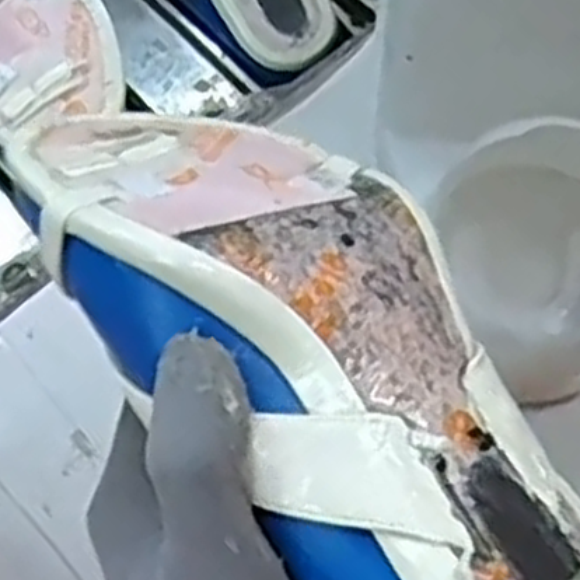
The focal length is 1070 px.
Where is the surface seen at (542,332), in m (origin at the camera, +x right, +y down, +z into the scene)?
(0.099, 0.016, 0.434)

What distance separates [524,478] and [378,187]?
0.290 ft

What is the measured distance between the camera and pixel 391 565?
0.816 feet

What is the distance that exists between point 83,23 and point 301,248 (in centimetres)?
29.5

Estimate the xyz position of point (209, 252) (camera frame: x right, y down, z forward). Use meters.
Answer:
(-0.020, -0.009, 0.260)

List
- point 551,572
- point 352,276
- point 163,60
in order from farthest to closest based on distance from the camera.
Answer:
1. point 163,60
2. point 352,276
3. point 551,572

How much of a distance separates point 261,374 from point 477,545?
6.2 centimetres

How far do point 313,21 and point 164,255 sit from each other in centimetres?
34.5

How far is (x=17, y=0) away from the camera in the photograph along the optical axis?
0.522 metres

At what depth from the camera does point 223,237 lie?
0.872 ft

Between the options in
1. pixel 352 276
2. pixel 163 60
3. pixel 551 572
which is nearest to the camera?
pixel 551 572

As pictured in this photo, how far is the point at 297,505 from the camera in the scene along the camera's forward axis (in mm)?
254

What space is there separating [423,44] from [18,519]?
0.837 ft

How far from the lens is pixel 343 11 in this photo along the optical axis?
0.600 metres

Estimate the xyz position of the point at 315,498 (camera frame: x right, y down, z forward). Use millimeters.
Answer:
(6, 48, 253)

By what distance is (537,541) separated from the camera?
25.1cm

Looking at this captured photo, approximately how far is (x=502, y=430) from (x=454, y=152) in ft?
0.657

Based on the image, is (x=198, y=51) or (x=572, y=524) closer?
(x=572, y=524)

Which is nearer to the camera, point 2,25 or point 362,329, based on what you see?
point 362,329

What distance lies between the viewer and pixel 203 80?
57.6cm

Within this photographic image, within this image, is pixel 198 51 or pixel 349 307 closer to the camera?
pixel 349 307

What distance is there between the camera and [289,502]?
10.05 inches

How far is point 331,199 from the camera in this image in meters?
0.291
